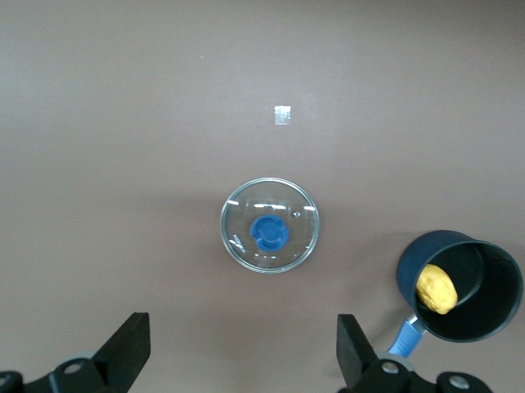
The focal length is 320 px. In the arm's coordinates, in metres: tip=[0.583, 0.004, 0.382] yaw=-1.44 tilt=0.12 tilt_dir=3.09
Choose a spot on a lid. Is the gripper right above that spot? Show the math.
Lid: pixel (271, 217)
Where the gripper would land: (263, 190)
Error right in the picture ≈ 0.012 m
Error up in the picture ≈ -0.034 m
Picture right, in the arm's axes = (cos(yaw), sin(yaw)) = (cos(-1.44), sin(-1.44)) = (0.130, -0.991)
Picture up, in the arm's axes = (-sin(yaw), cos(yaw)) = (0.991, 0.130)
Move = error right * picture right + error up * picture up = 0.012 * (0.130, -0.991) + (-0.034) * (0.991, 0.130) = (-0.032, -0.016) m
Target = tip + move = (0.583, 0.004) + (-0.032, -0.016) = (0.551, -0.012) m
Length of the move = sqrt((-0.032)^2 + (-0.016)^2) = 0.036 m
Lined up (within 0.02 m)? 0.036 >= 0.02, so no
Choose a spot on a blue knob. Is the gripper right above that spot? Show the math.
Blue knob: pixel (271, 233)
Where the gripper would land: (263, 190)
Error right in the picture ≈ 0.011 m
Error up in the picture ≈ -0.060 m
Picture right, in the arm's axes = (cos(yaw), sin(yaw)) = (cos(-1.44), sin(-1.44)) = (0.130, -0.991)
Picture up, in the arm's axes = (-sin(yaw), cos(yaw)) = (0.991, 0.130)
Move = error right * picture right + error up * picture up = 0.011 * (0.130, -0.991) + (-0.060) * (0.991, 0.130) = (-0.058, -0.019) m
Target = tip + move = (0.583, 0.004) + (-0.058, -0.019) = (0.525, -0.015) m
Length of the move = sqrt((-0.058)^2 + (-0.019)^2) = 0.061 m
Lined up (within 0.02 m)? 0.061 >= 0.02, so no
